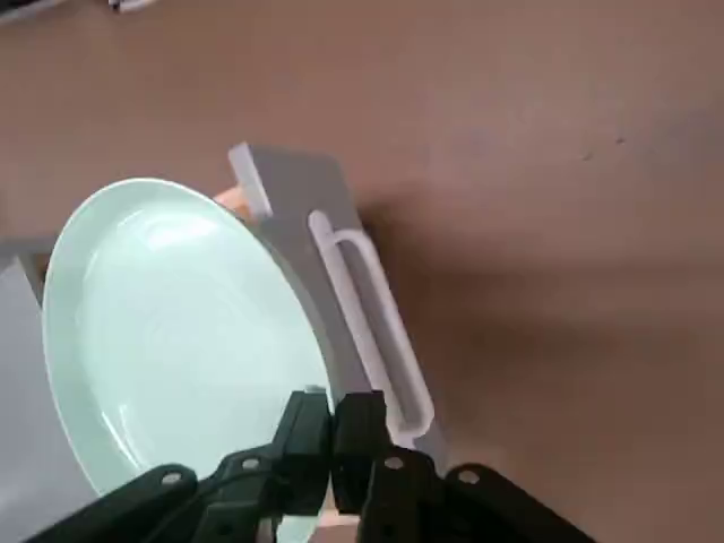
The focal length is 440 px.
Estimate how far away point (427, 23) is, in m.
0.51
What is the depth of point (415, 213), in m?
0.56
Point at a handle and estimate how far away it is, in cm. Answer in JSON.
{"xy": [325, 236], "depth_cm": 32.7}
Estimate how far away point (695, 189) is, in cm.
44.9
